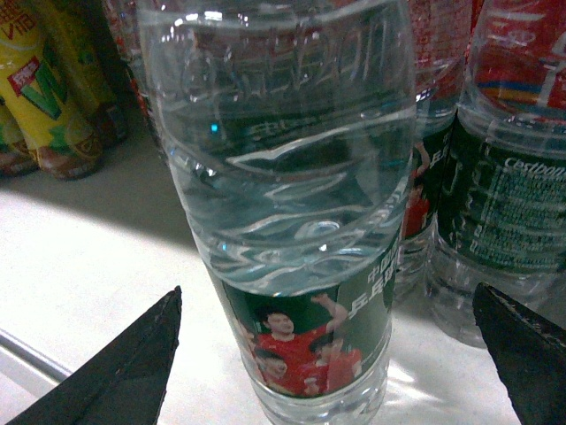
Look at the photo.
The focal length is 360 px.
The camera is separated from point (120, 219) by 31.3 cm.
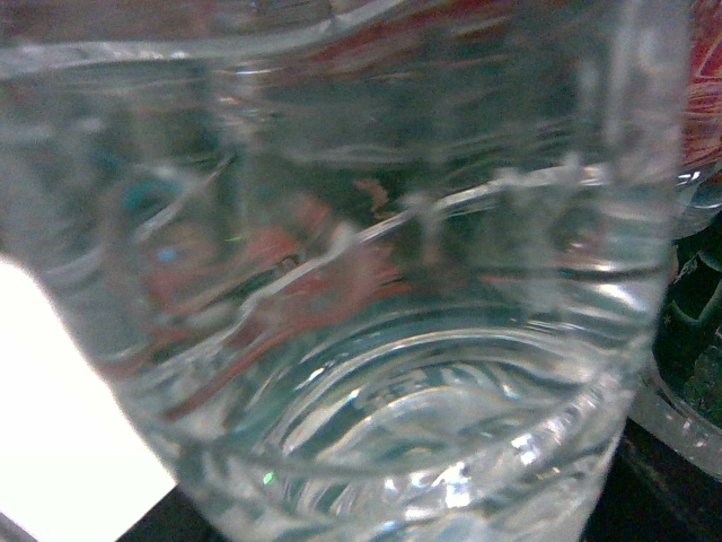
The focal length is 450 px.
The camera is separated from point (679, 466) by 6.8 cm.
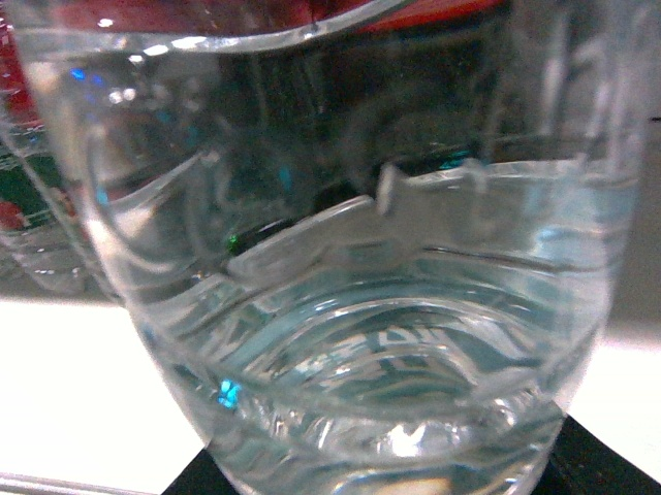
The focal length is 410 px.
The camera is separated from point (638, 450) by 17.3 cm.
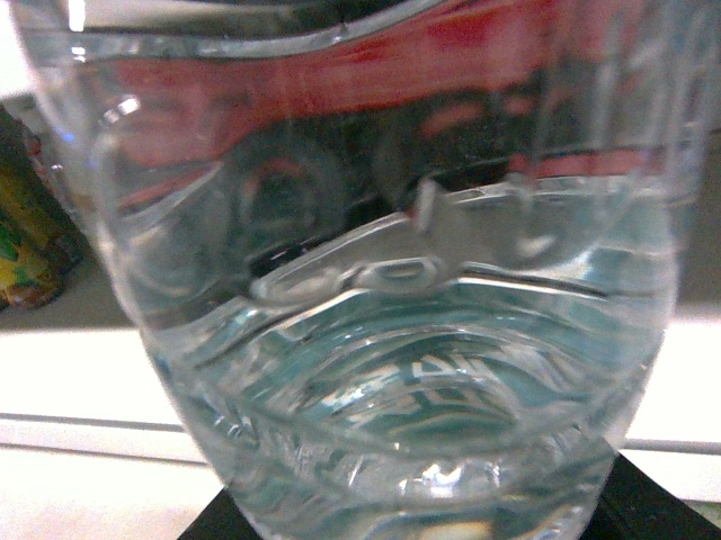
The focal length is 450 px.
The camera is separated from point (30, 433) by 41.0 cm.
